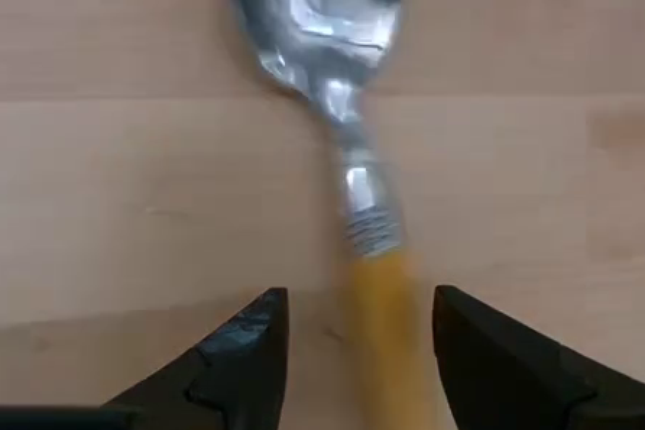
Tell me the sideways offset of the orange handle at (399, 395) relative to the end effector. The TCP must translate sideways to align with the orange handle at (399, 395), by 11 mm to the right.
